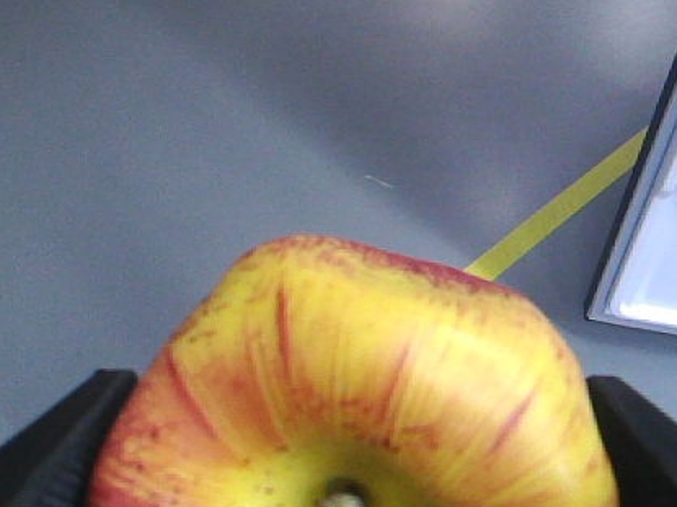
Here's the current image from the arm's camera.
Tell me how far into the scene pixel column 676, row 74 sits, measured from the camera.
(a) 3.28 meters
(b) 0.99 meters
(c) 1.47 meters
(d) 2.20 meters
b
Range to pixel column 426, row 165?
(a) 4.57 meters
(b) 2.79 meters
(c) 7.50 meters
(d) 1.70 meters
d
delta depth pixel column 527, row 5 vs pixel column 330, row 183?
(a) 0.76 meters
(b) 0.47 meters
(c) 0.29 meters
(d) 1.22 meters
b
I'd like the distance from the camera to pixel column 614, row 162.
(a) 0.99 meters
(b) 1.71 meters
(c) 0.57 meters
b
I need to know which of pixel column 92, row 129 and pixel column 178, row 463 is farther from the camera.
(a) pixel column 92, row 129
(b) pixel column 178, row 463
a
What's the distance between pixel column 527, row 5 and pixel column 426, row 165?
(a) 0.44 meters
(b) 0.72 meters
b
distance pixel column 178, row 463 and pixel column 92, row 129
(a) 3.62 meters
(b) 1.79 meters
b
